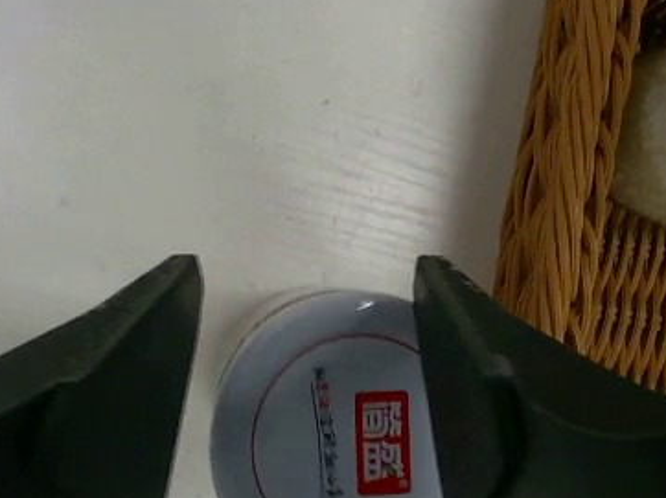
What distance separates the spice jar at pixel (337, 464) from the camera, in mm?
146 millimetres
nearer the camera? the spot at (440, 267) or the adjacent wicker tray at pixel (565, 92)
The spot at (440, 267)
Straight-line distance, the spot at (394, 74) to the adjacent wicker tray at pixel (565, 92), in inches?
2.5 inches
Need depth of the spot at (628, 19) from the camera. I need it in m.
0.204 metres
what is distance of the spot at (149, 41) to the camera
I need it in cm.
24.1 centimetres
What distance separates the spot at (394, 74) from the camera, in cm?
25.3 centimetres
